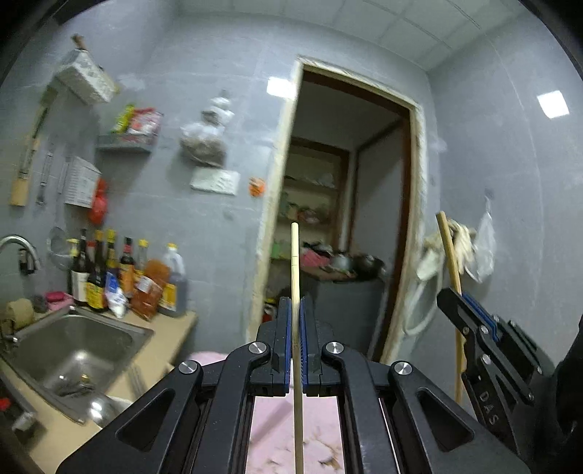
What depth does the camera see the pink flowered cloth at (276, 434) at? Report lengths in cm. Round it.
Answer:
The pink flowered cloth at (276, 434) sits about 28 centimetres away.
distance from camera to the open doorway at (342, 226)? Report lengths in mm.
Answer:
It's roughly 2136 millimetres from the lens.
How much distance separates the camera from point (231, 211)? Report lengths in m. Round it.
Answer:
Roughly 0.79 metres.
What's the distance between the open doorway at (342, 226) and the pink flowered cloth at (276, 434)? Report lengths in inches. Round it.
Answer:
About 78 inches, straight-line.
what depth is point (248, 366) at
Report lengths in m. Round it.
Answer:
Around 0.07 metres.
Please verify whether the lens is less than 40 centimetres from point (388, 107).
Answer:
Nope
